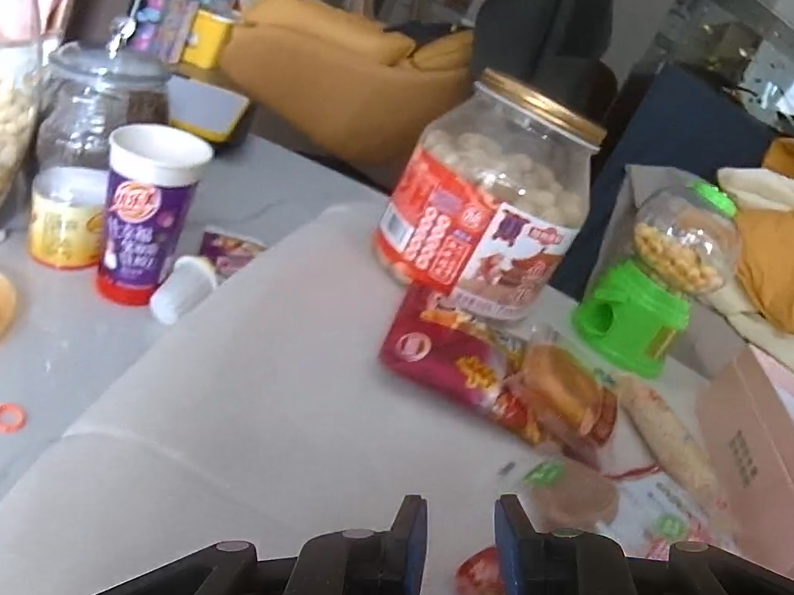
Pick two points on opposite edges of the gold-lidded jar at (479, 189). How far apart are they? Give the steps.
Real size ~ 11.0 cm
Opposite edges: (412, 156), (574, 236)
Apparent size = sqrt((574 - 412)**2 + (236 - 156)**2) = 181 px
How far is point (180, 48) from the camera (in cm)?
243.0
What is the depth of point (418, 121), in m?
1.415
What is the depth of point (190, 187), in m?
0.367
